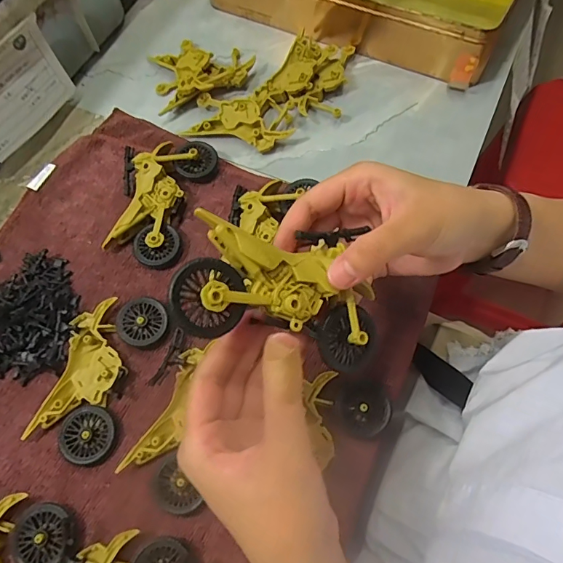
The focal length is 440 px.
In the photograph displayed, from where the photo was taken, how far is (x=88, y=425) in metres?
0.295

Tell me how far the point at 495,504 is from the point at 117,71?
0.473 m

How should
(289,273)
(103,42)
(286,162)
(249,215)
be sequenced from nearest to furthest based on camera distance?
(289,273) → (249,215) → (286,162) → (103,42)

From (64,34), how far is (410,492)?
1.630 ft

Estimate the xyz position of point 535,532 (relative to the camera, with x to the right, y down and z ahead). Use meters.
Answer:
(0.104, 0.103, 0.179)

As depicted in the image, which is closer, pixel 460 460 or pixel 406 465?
pixel 460 460

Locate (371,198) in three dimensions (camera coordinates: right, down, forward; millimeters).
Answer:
(51, -47, 249)

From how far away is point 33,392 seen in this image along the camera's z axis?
1.021 feet

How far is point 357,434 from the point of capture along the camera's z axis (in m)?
0.287

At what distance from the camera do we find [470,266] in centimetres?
27.8

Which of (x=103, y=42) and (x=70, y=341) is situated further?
(x=103, y=42)

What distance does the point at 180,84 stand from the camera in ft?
1.320

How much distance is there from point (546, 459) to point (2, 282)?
0.376 meters

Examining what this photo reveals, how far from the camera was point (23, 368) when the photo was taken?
0.315 meters

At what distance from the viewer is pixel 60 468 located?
291mm

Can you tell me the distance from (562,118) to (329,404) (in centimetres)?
72.6

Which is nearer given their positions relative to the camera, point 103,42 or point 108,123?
point 108,123

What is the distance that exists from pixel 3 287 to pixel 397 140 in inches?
13.76

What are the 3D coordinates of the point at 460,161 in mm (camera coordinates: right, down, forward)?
(159, -107, 387)

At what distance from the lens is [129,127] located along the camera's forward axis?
0.404 m

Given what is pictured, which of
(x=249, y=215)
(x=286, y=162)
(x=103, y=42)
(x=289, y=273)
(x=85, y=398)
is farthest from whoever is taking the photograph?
(x=103, y=42)

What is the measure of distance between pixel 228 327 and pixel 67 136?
0.307m

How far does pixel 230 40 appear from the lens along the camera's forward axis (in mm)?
454
